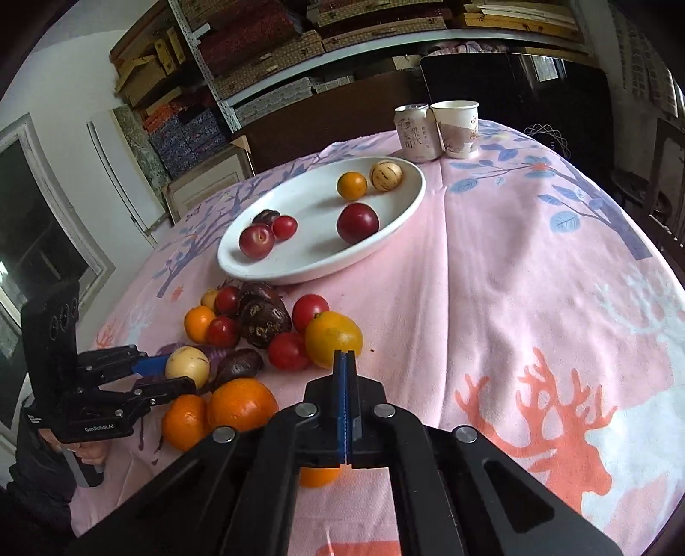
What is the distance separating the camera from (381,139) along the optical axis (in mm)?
504

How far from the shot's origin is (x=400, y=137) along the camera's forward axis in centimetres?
35.5

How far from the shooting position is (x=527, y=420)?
105 millimetres

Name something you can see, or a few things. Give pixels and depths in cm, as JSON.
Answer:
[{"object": "drink can", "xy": [413, 132], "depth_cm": 33.0}, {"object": "paper cup", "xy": [456, 128], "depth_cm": 29.8}]

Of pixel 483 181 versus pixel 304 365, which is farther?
pixel 483 181

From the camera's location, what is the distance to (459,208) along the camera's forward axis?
0.815 feet

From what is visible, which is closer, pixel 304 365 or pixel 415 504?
pixel 415 504

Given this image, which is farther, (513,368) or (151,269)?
(151,269)

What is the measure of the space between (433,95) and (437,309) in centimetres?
103.2

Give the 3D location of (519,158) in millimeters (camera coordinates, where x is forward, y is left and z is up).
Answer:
(269, -241, 183)

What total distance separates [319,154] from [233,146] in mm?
832

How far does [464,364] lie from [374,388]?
77 millimetres

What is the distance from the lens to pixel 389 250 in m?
0.243

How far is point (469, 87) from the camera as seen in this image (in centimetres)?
71.3

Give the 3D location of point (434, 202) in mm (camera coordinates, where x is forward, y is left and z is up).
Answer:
(272, -101, 100)

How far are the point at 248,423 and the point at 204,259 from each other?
32.6 cm

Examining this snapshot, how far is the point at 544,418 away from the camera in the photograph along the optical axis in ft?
0.328

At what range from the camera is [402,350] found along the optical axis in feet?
0.546
